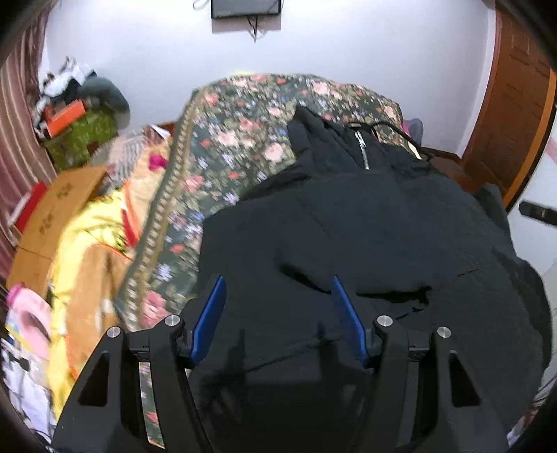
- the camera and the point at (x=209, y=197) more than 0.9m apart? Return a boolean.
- False
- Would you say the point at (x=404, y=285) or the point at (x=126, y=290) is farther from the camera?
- The point at (x=126, y=290)
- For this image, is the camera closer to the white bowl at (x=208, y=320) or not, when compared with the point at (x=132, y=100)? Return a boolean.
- There isn't a white bowl in this view.
